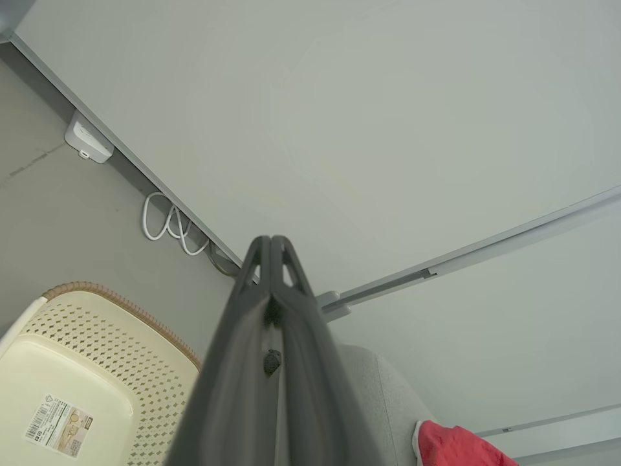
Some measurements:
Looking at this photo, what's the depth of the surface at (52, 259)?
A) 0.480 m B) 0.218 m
A
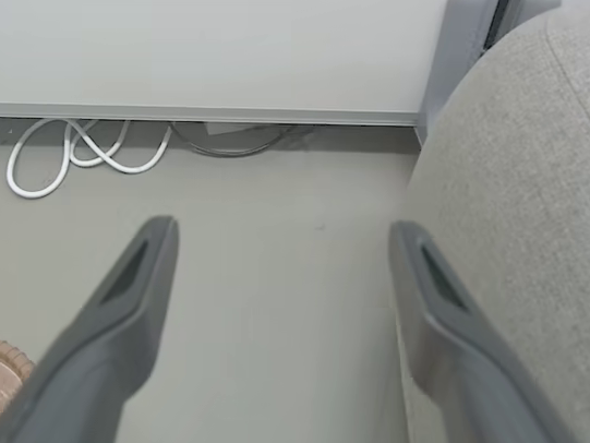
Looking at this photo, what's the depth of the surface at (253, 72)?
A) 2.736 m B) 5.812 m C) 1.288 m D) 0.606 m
D
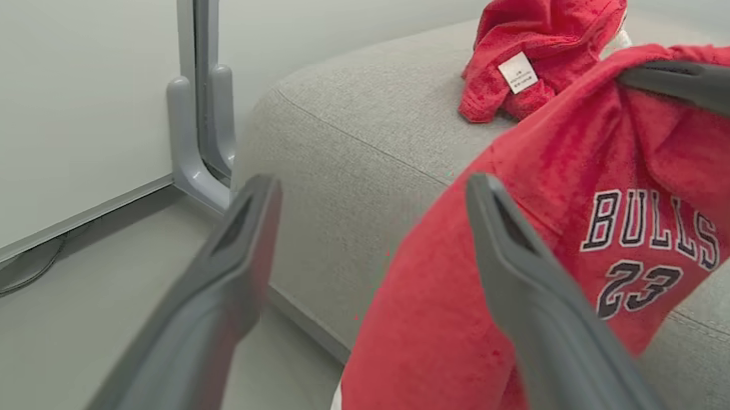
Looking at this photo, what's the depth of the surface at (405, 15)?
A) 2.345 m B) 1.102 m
B
